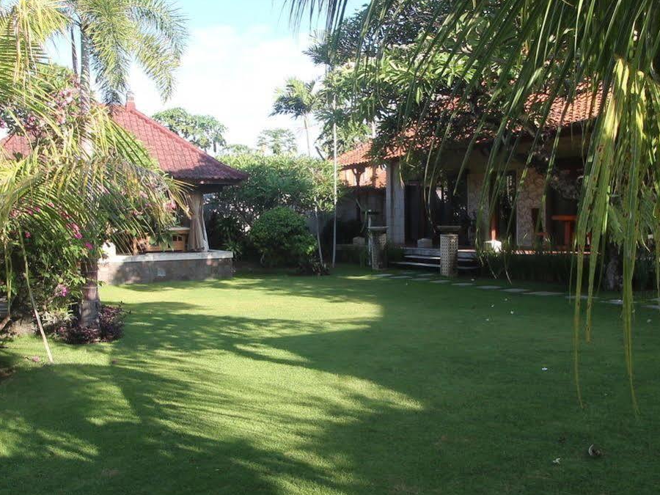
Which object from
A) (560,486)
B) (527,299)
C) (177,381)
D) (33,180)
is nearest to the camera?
(560,486)

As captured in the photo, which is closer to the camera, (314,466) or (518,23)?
(518,23)

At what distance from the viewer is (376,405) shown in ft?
21.7

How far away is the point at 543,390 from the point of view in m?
7.01

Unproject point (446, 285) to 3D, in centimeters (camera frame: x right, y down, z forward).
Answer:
(256, 83, 1704)

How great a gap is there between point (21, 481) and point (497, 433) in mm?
3249

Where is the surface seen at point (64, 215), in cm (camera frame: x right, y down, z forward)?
(-233, -28, 691)

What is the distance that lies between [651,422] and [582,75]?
176 inches

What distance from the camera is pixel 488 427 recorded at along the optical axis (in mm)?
5874

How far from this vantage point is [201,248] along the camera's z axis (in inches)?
828

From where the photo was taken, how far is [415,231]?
79.7ft

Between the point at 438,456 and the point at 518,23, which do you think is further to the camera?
the point at 438,456

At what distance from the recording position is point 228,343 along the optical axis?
9928 millimetres

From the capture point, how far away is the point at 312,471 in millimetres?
4956

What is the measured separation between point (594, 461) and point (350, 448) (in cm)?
161

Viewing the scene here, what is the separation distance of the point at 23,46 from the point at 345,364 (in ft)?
14.6

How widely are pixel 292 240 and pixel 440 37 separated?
18.5 meters

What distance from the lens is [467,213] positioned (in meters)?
21.3

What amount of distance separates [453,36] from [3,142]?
6.87 meters

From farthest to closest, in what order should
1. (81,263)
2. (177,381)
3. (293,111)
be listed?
(293,111) → (81,263) → (177,381)

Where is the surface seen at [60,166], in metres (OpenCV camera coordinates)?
(-2.28, -0.68, 6.67)

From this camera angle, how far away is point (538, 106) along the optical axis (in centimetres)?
250

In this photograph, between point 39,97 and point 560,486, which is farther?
point 39,97
